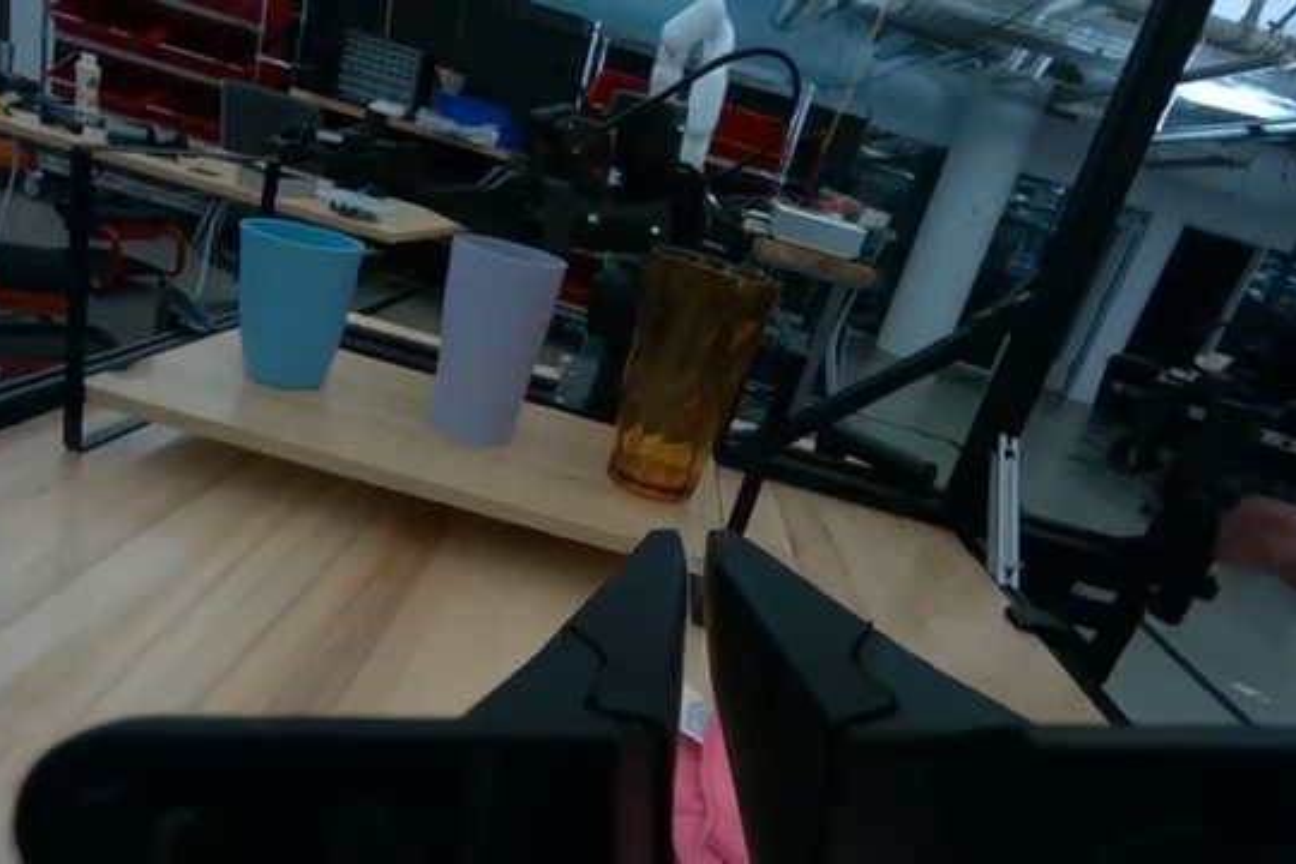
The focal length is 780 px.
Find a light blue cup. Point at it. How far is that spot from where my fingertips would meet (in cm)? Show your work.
Where the fingertips would meet: at (703, 575), depth ≈ 11.0 cm
Light blue cup: at (303, 255), depth ≈ 49.9 cm
Ahead = object depth − fingertip depth = 49.9 − 11.0 = 38.9 cm
Right of the fingertips ≈ -22.2 cm
Down from the fingertips ≈ -13.8 cm
Straight-line distance = √(ahead² + right² + down²) = √(38.9² + (-22.2)² + (-13.8)²) = 46.9 cm
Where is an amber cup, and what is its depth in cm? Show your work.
Position in the image: (709, 301)
Edge pixels: (641, 495), (718, 263)
Span in the image = √((718 − 641)² + (495 − 263)²) = 244 px
True span ≈ 16.0 cm
Depth = focal length × true span ÷ span in the image = 780 × 16.0 ÷ 244 = 51.1 cm
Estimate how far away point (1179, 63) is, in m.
0.662
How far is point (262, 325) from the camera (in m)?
0.519
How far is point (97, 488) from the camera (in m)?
0.428
